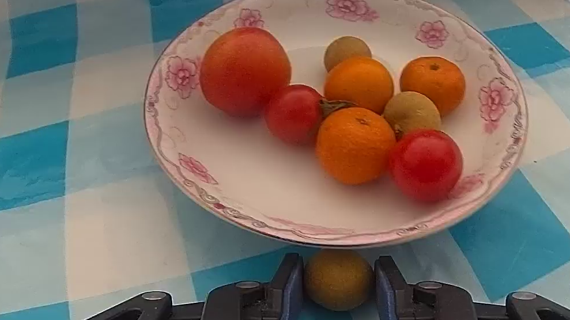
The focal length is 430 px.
Would pushing the red tomato located at x=424, y=163 to the right, as seen from the camera, move it toward the small tan-green round fruit located at x=338, y=277? no
If you extend the line from the red tomato located at x=424, y=163 through the small tan-green round fruit located at x=338, y=277 beyond the small tan-green round fruit located at x=338, y=277, does it keep heading right or left horizontally? left
Would turning the camera to the right make the small tan round fruit located at x=408, y=111 drift toward the edge of the frame? no
